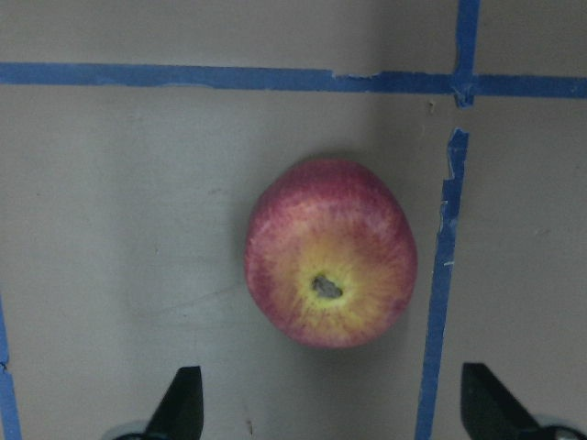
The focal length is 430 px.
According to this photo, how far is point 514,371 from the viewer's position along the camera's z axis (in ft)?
0.80

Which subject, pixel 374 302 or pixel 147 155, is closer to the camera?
pixel 374 302

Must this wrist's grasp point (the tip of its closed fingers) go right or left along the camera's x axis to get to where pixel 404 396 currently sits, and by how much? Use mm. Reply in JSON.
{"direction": "right", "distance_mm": 50}

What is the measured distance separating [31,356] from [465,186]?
250 millimetres

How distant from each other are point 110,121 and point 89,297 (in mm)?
94

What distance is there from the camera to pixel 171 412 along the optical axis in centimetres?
11.6

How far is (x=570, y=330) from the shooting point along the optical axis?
236 mm

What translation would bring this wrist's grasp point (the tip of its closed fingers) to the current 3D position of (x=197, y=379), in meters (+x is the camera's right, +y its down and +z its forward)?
(-0.045, -0.005, -0.019)

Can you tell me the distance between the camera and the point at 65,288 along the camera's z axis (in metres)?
0.22

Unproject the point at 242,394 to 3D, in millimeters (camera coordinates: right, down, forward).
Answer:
(-30, 99, 243)

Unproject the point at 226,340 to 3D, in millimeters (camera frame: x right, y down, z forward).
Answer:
(-38, 65, 234)

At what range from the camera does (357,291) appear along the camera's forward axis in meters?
0.16

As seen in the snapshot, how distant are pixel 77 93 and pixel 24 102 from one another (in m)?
0.03

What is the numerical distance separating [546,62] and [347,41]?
95 mm

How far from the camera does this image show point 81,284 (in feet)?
0.73

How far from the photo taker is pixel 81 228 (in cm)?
21.7

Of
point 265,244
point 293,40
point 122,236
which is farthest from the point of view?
point 122,236

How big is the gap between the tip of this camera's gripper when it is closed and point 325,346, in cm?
1.6

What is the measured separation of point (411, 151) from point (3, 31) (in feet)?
0.65

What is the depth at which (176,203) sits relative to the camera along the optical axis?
214 mm

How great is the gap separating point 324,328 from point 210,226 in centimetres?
8.3

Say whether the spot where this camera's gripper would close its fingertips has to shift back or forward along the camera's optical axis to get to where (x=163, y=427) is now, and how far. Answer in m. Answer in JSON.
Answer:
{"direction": "back", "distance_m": 0.049}

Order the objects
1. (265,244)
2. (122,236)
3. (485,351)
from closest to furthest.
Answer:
(265,244), (122,236), (485,351)

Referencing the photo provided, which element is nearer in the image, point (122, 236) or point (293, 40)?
point (293, 40)

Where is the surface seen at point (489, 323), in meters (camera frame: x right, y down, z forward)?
(0.106, 0.056, 0.234)

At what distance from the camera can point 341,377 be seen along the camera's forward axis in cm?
24.1

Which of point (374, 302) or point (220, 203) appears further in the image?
point (220, 203)
